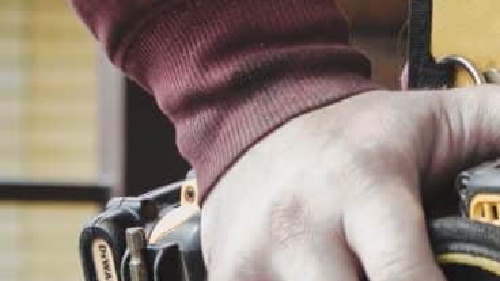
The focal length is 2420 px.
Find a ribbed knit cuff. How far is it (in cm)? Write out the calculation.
Position in the image: (245, 60)
Opposite edges: (156, 99), (343, 18)
Apparent span = √((343 - 156)² + (99 - 18)²) = 204 px
Real span ≈ 7.5 cm
Distance = focal length · real span / apparent span = 2420 · 7.5 / 204 = 89.0 cm
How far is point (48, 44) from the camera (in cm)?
253.9
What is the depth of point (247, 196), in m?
0.85
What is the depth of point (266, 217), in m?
0.83
